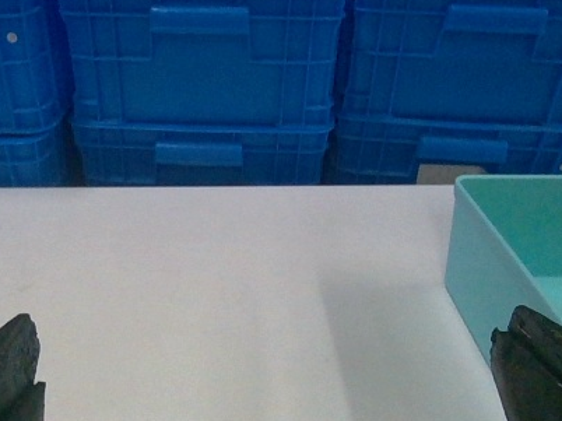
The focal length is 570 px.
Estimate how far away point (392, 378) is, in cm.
40.0
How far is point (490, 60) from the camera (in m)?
0.636
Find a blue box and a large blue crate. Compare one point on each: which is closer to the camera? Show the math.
Blue box: pixel (119, 153), depth ≈ 67.1 cm
Large blue crate: pixel (236, 53), depth ≈ 60.6 cm
Depths: 60.6 < 67.1
Answer: large blue crate
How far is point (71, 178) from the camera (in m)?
0.700
